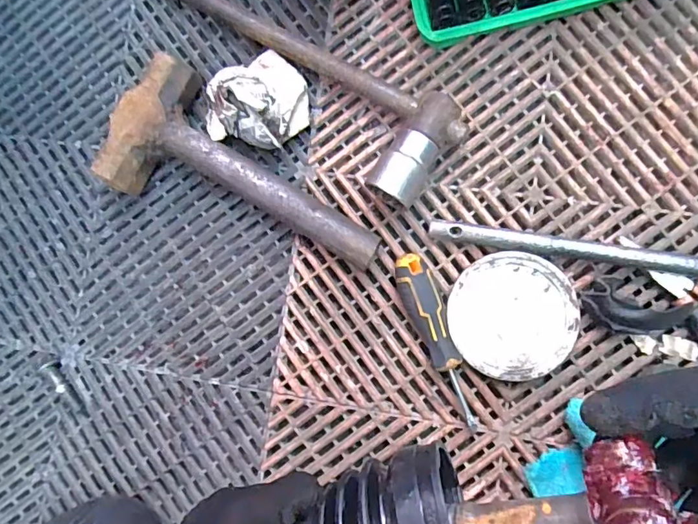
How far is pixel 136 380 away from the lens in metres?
0.463

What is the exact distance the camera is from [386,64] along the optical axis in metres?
0.453

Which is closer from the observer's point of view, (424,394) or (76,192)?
(424,394)

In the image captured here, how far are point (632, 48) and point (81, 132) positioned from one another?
0.511 m

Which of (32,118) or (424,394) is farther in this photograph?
(32,118)

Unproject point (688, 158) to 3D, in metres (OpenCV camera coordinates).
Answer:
(0.280, -0.085, 0.402)

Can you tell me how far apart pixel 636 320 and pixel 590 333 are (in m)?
0.037

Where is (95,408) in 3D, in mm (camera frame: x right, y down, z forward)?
(-233, 134, 465)

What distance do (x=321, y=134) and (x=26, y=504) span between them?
0.438 meters

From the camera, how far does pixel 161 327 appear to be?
464mm

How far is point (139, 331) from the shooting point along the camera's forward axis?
0.468 m

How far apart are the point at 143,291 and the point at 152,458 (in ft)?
0.494

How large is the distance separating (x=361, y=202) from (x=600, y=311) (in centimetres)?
21.7

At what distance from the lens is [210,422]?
0.448 meters

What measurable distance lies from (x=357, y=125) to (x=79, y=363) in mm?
342

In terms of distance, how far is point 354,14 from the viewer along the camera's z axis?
46.0 centimetres

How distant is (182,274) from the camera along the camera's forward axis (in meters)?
0.465

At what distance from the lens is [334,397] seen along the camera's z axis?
1.425 feet

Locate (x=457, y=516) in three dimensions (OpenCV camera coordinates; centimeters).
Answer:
(5.2, 12.1, 23.6)

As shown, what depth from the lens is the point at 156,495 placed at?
453 mm

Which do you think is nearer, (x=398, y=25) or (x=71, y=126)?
(x=398, y=25)
